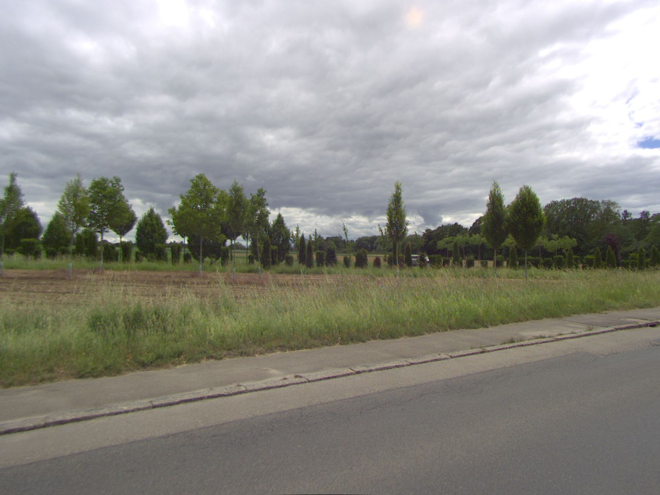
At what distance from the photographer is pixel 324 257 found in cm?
3940

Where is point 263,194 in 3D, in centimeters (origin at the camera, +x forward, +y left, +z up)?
(2286, 376, 284)

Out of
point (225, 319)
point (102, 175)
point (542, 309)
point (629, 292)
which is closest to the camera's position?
point (225, 319)

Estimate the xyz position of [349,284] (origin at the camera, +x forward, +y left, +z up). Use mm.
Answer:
(10267, -493, -912)

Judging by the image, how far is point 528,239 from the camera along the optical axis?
74.0 ft

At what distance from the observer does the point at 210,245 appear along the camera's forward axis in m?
40.6

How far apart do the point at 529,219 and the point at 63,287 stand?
22.1 meters

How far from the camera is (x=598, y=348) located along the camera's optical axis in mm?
6785

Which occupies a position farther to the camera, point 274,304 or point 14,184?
point 14,184

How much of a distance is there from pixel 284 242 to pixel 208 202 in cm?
1968

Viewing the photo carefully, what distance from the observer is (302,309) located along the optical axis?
7579 millimetres

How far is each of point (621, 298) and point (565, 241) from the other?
33.1 meters

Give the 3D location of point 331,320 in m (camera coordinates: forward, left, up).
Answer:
(7.21, -0.02, -1.25)

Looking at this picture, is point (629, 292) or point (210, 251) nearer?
point (629, 292)

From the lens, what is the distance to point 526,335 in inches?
297

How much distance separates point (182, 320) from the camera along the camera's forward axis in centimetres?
644

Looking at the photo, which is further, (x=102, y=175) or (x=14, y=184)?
(x=102, y=175)

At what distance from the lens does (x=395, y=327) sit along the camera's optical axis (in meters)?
7.57

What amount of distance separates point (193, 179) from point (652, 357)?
68.8 ft

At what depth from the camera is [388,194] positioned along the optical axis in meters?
20.2

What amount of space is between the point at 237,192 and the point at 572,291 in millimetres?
14582

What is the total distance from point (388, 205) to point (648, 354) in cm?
1436

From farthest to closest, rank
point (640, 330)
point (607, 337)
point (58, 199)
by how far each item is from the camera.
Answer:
point (58, 199) → point (640, 330) → point (607, 337)
